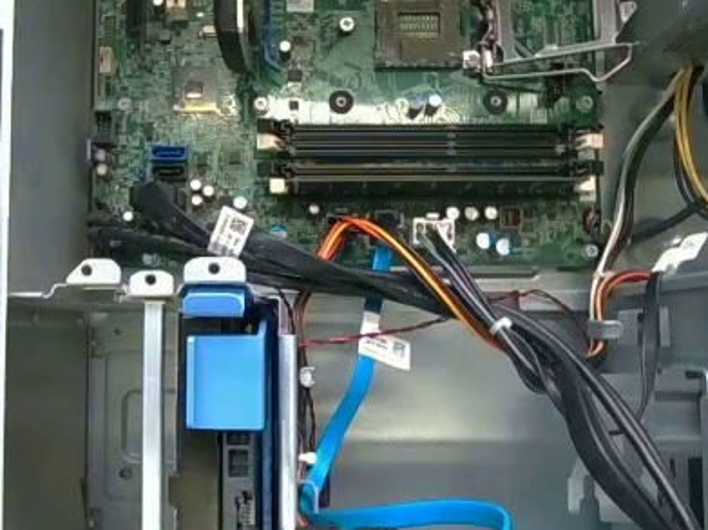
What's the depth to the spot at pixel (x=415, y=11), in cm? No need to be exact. Approx. 36 centimeters
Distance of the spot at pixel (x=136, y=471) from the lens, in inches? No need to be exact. Approx. 13 inches
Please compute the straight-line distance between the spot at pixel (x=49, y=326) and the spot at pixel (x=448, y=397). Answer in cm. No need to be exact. Approx. 19 centimeters
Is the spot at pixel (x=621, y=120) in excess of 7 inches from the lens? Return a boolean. True
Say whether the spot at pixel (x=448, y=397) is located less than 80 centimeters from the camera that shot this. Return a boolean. True
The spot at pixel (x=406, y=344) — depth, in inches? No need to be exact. Approx. 12 inches
